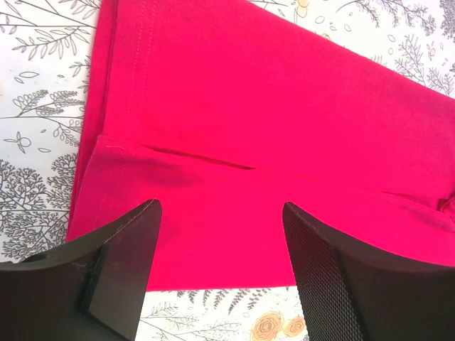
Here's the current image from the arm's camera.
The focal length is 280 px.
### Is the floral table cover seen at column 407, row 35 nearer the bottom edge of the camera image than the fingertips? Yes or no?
No.

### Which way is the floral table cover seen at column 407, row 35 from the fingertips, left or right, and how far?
0.177 meters to the right.

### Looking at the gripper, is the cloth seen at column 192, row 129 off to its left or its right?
Left.

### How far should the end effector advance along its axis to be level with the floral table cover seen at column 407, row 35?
0.189 meters.

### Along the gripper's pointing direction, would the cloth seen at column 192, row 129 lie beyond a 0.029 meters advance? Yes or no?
Yes.

